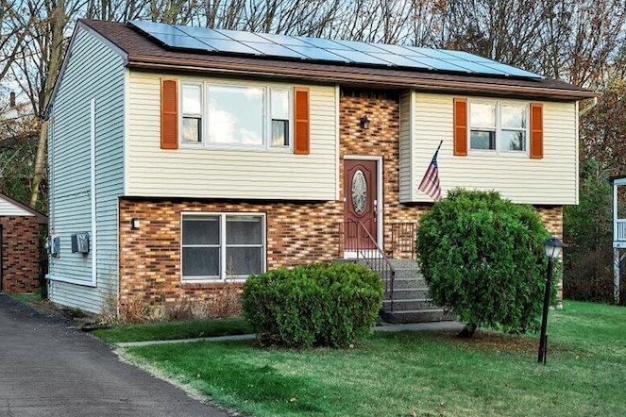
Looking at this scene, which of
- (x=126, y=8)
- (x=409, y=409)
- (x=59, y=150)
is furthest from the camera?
(x=126, y=8)

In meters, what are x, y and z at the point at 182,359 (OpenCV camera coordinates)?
(-1.82, 2.12, 12.64)

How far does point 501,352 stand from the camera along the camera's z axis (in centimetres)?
1451

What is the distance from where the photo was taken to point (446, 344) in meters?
14.9

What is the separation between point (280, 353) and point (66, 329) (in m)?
5.49

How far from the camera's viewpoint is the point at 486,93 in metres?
21.1

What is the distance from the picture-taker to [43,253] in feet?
90.4

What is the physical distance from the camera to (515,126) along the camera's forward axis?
21.6 m

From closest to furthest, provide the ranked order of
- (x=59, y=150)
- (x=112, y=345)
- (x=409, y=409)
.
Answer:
(x=409, y=409) < (x=112, y=345) < (x=59, y=150)

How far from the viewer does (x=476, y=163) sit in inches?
829

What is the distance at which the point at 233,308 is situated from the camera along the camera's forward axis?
1801 centimetres

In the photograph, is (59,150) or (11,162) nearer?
(59,150)

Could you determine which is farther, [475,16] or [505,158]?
[475,16]

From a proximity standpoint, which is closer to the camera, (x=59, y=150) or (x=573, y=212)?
(x=59, y=150)

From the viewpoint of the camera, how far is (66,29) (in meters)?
33.0

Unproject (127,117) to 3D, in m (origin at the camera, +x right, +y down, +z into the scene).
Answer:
(-3.58, -1.76, 17.46)

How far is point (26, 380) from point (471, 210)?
25.4ft

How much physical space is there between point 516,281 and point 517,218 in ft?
3.65

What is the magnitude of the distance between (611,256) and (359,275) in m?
22.9

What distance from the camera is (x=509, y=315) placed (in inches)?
587

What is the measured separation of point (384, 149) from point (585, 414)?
1133cm

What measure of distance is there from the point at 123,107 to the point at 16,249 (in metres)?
11.3

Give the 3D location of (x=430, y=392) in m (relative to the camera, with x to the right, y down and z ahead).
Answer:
(1.38, 2.18, 10.85)
